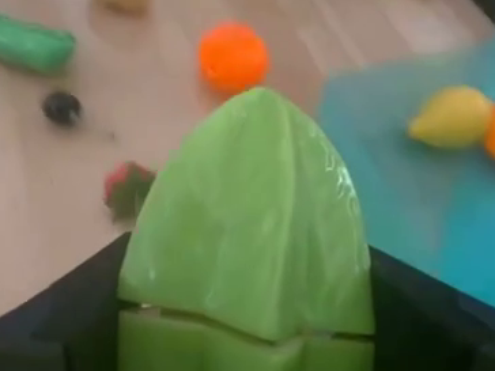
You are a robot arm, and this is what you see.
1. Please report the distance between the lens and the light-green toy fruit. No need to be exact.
Roughly 3 in
